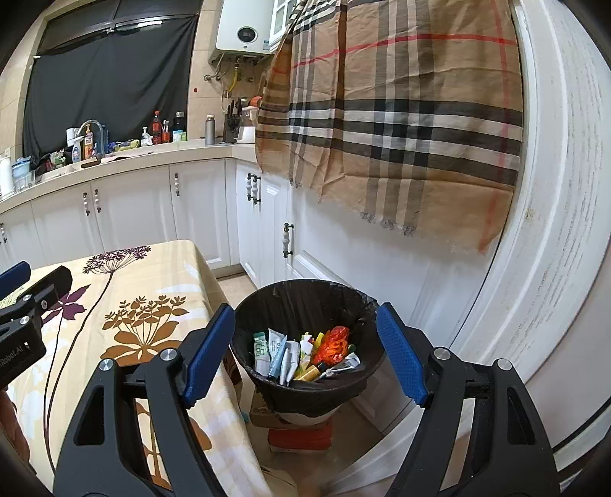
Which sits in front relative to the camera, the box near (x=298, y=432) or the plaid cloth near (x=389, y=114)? plaid cloth
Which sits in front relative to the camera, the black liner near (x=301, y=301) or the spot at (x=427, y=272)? spot at (x=427, y=272)
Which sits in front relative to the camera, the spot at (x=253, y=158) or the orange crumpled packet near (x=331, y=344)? orange crumpled packet near (x=331, y=344)
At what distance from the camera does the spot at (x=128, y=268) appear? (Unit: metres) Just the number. 0.354
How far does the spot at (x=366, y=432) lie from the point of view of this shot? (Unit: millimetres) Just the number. 572
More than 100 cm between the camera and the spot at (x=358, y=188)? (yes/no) No.
